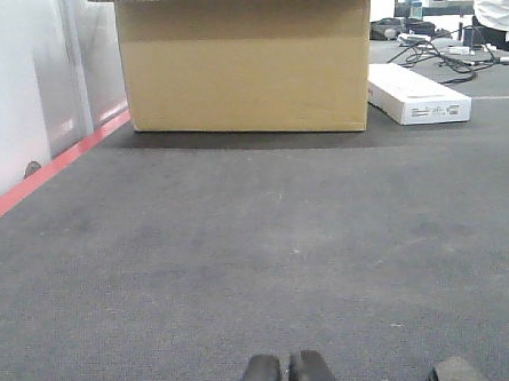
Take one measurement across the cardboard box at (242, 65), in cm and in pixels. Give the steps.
Physical size ≈ 44.6 cm
Edges: (122, 65), (366, 65)
Apparent size = 366 − 122 = 244 px
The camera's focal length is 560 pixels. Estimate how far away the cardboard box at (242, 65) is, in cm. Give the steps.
Depth = focal length × physical size / apparent size = 560 × 44.6 / 244 = 102.4 cm
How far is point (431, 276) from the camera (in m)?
0.530
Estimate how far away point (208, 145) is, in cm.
100.8
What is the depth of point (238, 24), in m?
1.004
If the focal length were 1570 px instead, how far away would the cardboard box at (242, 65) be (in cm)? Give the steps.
Depth = focal length × physical size / apparent size = 1570 × 44.6 / 244 = 287.0 cm
